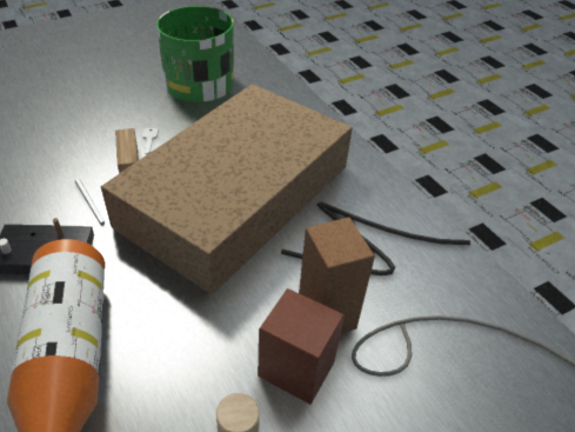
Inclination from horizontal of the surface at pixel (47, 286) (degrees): 11
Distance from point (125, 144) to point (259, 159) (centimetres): 17.0
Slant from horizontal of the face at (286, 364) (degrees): 90
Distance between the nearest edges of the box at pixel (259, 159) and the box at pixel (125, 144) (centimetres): 2.8
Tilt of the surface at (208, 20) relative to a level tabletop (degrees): 90
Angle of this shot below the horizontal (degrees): 45
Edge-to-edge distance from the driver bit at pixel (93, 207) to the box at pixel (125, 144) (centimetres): 3.8
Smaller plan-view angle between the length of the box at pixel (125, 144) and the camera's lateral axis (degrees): 76
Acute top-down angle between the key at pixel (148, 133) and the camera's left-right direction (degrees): 87
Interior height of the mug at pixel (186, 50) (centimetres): 8.7
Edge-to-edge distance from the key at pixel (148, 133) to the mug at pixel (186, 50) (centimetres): 7.5
